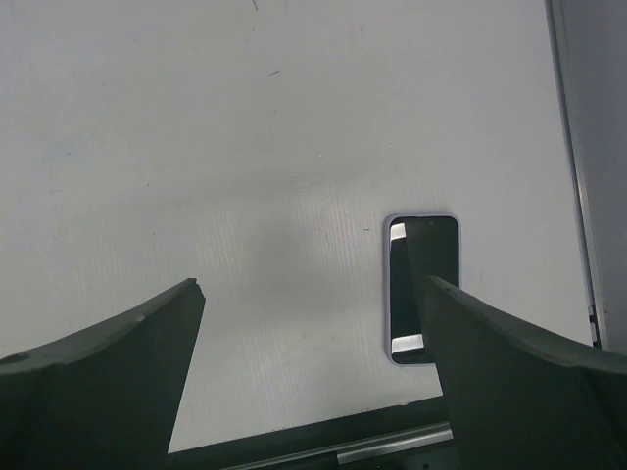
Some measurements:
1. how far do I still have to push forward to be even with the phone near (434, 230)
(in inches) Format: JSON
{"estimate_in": 6.3}
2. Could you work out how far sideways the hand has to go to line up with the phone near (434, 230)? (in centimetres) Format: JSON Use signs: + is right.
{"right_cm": 11.7}
